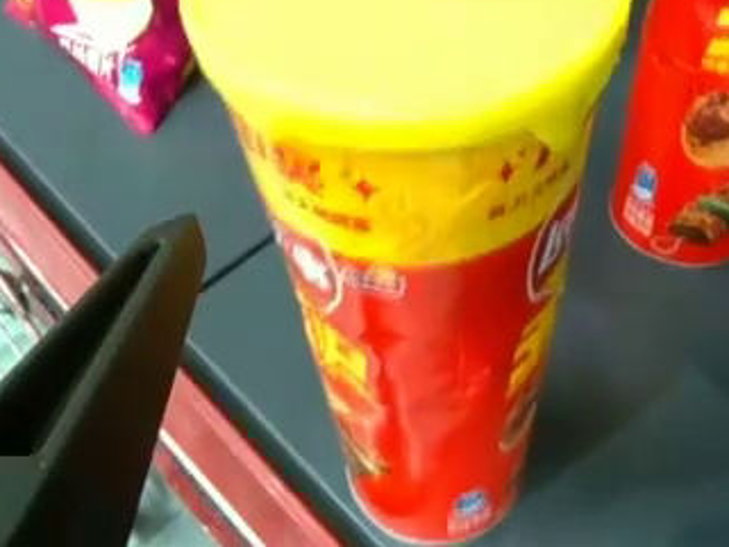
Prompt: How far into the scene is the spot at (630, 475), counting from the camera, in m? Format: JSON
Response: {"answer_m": 0.270}

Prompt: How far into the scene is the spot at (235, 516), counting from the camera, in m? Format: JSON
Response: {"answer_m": 0.323}

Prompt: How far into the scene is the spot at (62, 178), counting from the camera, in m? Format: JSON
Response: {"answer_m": 0.400}

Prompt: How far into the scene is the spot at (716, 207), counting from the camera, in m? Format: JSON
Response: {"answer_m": 0.289}

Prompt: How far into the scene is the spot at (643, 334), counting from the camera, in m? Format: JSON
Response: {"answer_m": 0.304}

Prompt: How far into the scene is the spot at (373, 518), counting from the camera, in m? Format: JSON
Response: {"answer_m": 0.273}

